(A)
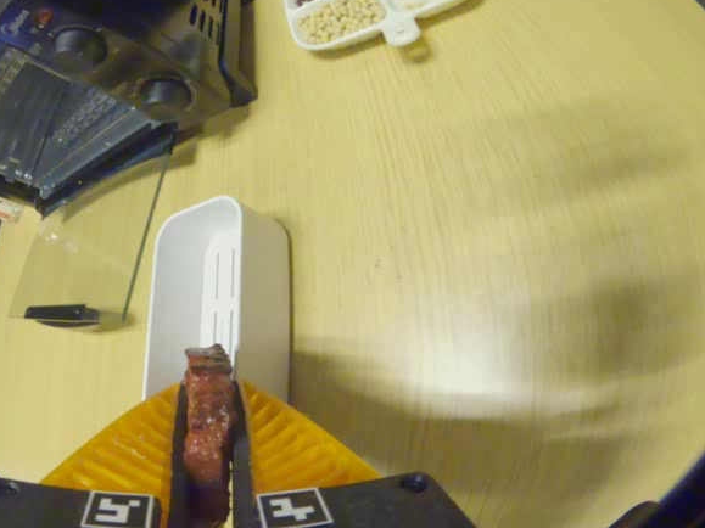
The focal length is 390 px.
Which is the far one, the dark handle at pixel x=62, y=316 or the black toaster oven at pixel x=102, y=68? the dark handle
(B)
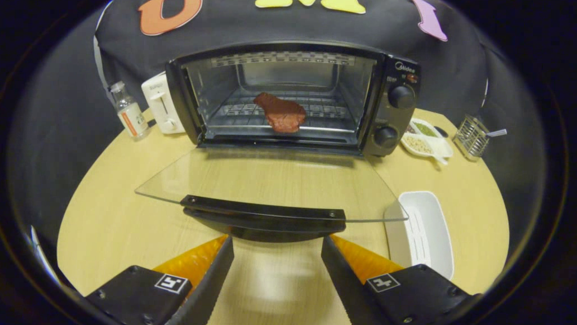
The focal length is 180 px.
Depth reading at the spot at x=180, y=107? about 22.6 centimeters
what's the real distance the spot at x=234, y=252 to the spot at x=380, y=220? about 18.2 centimeters
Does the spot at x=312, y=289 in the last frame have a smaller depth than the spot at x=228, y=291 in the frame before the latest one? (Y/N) Y
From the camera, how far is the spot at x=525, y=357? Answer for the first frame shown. about 16.0 centimeters
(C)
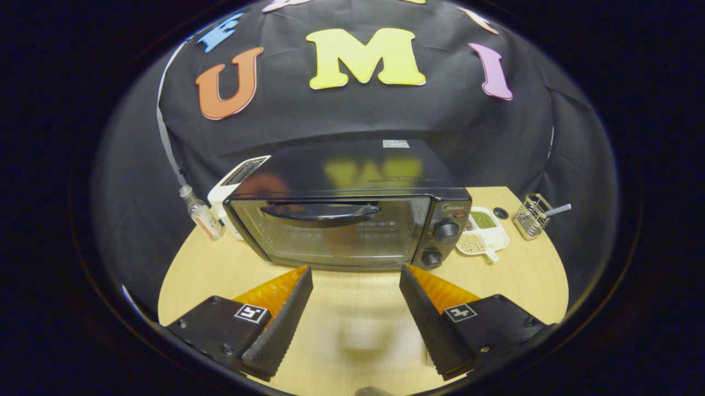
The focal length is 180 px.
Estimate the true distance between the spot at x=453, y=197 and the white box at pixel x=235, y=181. about 42.6 centimeters
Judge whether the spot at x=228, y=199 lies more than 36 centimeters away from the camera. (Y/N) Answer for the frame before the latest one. N
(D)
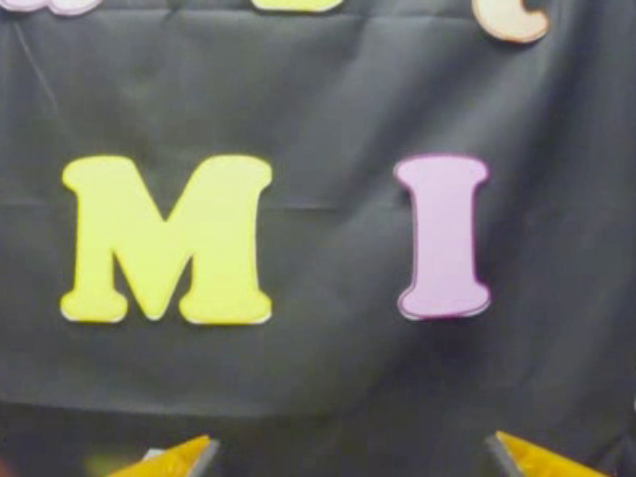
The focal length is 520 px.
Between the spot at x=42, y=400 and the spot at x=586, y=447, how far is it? about 103.1 centimeters
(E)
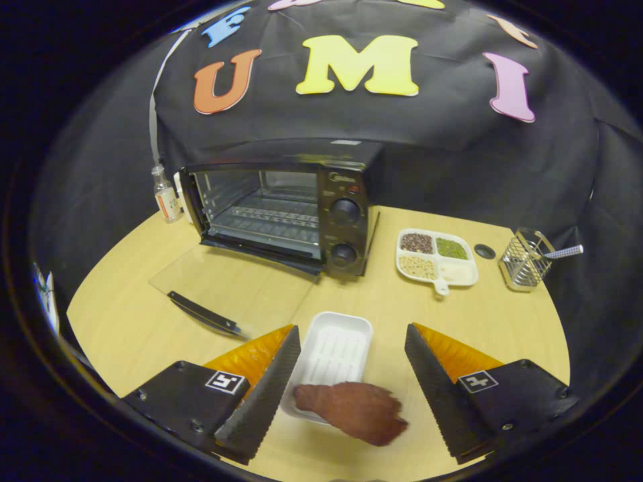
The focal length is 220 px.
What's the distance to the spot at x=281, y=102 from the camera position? about 53.7 centimeters
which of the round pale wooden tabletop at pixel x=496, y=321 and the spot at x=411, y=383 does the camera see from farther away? the round pale wooden tabletop at pixel x=496, y=321
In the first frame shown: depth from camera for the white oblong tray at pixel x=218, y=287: about 23.7 centimeters
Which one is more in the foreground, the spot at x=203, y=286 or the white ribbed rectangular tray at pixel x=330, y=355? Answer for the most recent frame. the white ribbed rectangular tray at pixel x=330, y=355
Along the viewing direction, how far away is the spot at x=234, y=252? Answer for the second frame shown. about 17.1 centimeters
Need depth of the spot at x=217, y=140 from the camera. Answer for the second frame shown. about 28.4 centimeters
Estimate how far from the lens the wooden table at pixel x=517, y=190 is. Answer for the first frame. about 18.5 centimeters
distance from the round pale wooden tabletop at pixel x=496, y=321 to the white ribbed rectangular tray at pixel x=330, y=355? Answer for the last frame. about 26.8 centimeters
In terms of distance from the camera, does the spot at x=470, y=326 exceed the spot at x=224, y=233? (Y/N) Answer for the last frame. N
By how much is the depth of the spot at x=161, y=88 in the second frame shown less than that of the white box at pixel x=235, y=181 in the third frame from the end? 8.3 centimeters
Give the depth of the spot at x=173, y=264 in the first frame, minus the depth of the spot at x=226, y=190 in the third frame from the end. -6.9 centimeters
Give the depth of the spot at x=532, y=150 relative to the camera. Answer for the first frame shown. about 18.5 centimeters
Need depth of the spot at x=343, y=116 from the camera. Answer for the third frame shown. about 48.4 centimeters
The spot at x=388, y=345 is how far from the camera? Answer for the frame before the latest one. about 84.2 centimeters
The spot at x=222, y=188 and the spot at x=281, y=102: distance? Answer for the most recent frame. about 39.4 centimeters
